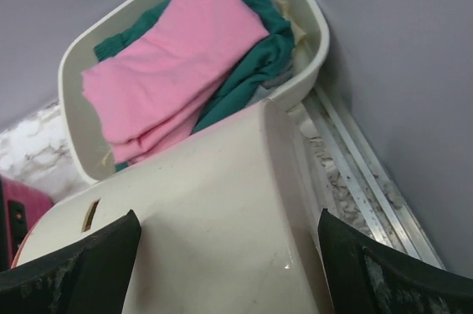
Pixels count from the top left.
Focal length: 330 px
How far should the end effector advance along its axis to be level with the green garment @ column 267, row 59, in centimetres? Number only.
22.3
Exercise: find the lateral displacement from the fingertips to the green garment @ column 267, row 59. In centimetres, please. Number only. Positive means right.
3.4
